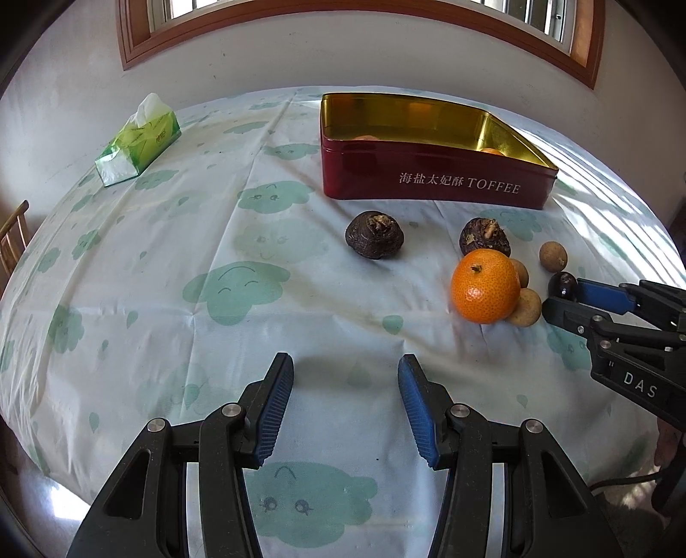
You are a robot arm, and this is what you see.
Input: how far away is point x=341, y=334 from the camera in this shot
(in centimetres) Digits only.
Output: 13.4
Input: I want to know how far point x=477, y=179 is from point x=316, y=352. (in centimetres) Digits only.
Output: 18.7
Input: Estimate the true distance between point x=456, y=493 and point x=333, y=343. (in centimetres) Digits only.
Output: 9.4
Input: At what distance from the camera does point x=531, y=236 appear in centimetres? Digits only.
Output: 18.6
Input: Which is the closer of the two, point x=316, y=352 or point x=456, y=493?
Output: point x=456, y=493
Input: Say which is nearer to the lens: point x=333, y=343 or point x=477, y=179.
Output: point x=333, y=343
